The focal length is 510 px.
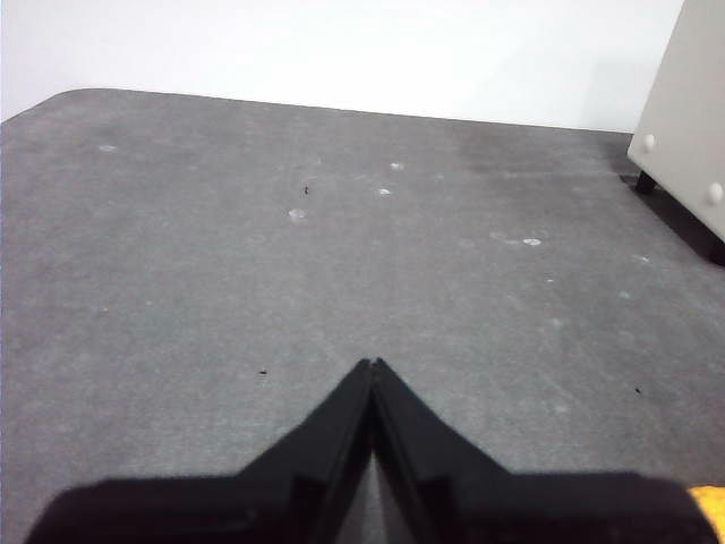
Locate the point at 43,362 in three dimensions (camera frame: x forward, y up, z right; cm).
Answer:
(28.1, -4.9, -17.8)

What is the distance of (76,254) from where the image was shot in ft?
1.202

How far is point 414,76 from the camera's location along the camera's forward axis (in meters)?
0.706

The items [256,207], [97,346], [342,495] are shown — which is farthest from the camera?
[256,207]

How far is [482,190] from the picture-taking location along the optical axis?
1.742 ft

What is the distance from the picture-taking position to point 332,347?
312mm

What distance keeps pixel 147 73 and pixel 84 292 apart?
46.9cm

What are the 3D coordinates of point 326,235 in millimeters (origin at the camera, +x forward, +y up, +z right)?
(424, 31, -37)

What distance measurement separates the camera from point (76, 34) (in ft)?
2.170

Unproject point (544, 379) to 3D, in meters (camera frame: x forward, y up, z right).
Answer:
(0.306, -0.063, 0.103)

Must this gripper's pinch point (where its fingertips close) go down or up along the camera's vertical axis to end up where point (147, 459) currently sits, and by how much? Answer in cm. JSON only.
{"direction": "down", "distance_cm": 5.6}

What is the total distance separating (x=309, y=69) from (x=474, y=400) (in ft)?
1.817

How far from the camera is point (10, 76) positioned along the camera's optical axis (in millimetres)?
685

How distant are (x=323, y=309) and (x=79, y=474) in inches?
6.37

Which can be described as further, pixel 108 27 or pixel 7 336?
pixel 108 27

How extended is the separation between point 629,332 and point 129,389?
31.3cm

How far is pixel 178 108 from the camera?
65.7cm

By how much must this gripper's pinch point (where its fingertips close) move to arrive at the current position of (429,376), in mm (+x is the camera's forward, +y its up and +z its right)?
(175, -31, 33)

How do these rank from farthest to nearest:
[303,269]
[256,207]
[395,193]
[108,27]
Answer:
[108,27] → [395,193] → [256,207] → [303,269]

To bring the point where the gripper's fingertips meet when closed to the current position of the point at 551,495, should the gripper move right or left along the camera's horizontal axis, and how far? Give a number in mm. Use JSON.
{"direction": "right", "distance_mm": 18}

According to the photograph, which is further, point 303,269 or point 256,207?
point 256,207

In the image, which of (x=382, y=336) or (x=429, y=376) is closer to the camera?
(x=429, y=376)

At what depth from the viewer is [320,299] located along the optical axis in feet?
1.149

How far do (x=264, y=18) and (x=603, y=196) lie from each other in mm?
466

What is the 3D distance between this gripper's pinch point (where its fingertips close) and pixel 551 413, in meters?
0.194

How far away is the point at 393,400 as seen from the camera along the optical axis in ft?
0.342

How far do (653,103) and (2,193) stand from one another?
61.5 centimetres
